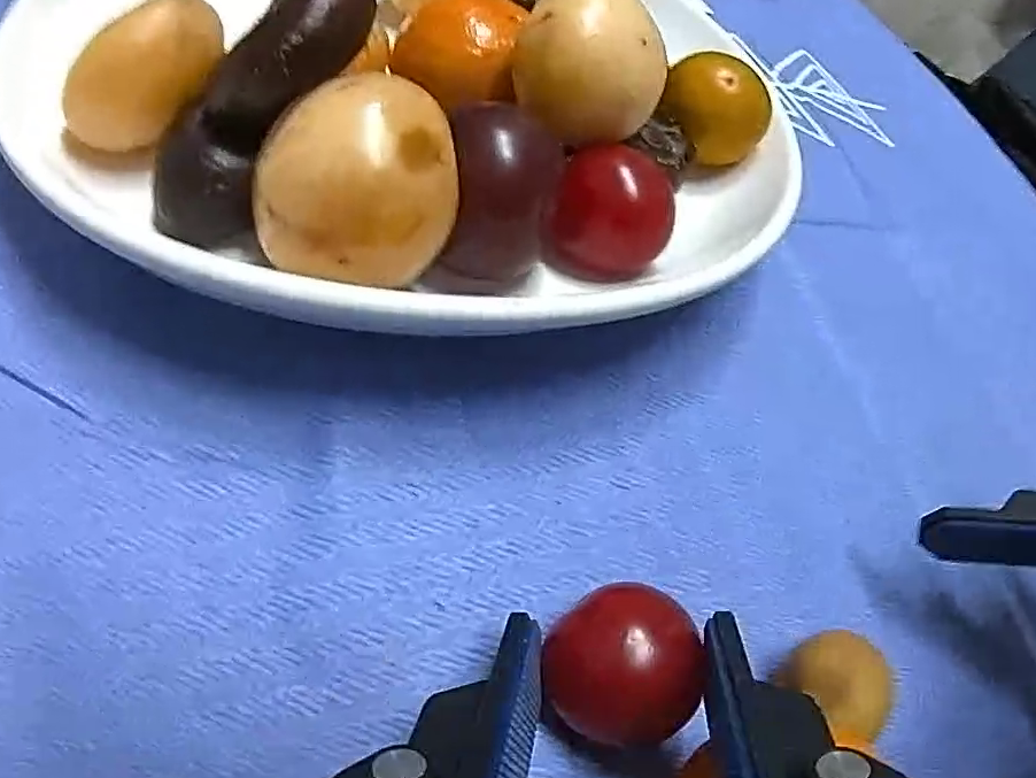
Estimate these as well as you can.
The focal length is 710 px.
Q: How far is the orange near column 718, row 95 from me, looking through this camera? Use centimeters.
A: roughly 19.4 centimeters
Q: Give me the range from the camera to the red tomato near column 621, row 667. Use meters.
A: roughly 0.114 meters
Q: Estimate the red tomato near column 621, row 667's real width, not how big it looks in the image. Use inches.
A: roughly 1.1 inches
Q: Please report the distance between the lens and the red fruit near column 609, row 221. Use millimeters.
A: roughly 159 millimeters
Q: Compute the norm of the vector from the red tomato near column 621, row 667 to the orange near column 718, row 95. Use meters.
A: roughly 0.167 meters
